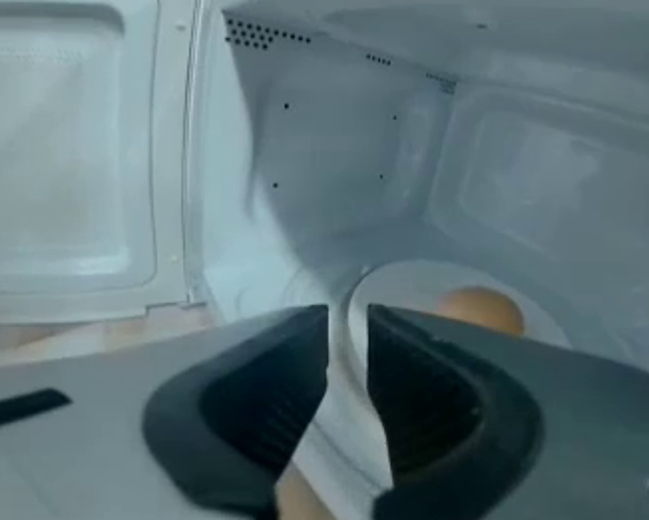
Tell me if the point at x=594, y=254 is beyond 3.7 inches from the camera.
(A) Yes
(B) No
(A)
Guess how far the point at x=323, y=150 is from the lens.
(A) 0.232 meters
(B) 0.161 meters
(A)
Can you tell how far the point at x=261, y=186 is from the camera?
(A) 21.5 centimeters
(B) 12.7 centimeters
(A)
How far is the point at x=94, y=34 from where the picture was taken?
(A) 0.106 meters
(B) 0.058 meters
(A)
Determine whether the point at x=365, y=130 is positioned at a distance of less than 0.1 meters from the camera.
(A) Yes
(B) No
(B)
